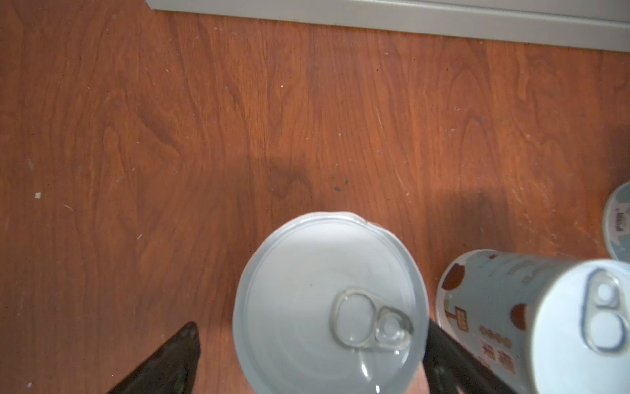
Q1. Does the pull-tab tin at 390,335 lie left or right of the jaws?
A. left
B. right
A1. B. right

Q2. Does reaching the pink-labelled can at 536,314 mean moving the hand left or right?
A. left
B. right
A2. B. right

